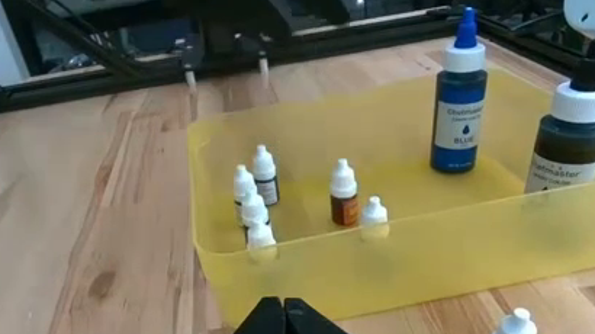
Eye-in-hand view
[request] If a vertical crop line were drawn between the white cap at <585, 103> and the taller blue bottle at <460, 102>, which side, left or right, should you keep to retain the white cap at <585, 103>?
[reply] Right
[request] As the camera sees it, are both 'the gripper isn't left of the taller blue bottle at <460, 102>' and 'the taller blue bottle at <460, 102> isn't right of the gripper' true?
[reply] No
